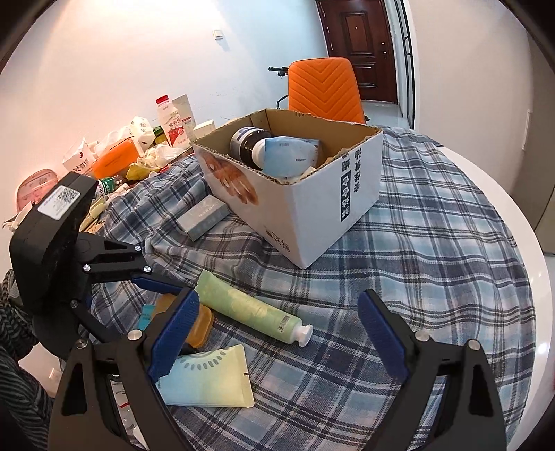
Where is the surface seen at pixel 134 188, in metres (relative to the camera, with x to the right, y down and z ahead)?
(-0.297, -0.089, 0.366)

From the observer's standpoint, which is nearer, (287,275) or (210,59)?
(287,275)

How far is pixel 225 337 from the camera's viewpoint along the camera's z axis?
0.16 meters

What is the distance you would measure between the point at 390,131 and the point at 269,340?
0.42m

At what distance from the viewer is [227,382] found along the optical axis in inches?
5.02

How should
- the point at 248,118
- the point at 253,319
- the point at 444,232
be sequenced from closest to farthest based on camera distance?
the point at 253,319 → the point at 444,232 → the point at 248,118

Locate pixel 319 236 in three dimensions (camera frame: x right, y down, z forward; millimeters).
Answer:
(37, 4, 180)

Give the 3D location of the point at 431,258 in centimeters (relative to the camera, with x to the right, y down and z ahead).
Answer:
(15.1, 2.6, 16.7)

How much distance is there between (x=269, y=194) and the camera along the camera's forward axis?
15.2 cm

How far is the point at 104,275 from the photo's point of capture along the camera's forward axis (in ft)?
0.47

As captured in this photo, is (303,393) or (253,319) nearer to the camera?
(303,393)

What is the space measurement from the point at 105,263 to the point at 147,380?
6.06 inches

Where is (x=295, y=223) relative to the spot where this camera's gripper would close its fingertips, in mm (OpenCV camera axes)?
(12, -43, 21)

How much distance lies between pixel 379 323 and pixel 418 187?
24.4cm

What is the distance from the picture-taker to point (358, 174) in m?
0.17

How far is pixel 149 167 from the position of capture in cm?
45.6

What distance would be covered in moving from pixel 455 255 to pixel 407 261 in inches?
2.37

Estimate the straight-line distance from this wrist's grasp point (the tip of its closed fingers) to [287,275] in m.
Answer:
0.06

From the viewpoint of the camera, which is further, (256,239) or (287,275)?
(256,239)

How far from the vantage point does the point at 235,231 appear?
241 mm

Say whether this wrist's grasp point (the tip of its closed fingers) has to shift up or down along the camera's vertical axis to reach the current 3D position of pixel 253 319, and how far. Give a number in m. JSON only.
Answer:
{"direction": "down", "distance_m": 0.031}

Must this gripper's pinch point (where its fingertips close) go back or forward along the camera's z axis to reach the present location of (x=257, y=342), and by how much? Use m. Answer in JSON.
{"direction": "forward", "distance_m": 0.026}

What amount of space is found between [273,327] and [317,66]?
3.999 ft

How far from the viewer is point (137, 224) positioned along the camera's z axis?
12.01 inches

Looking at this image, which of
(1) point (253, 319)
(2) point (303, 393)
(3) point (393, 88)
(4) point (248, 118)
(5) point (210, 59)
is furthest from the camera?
(3) point (393, 88)

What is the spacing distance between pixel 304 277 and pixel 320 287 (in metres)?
0.02

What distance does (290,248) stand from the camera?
0.18 metres
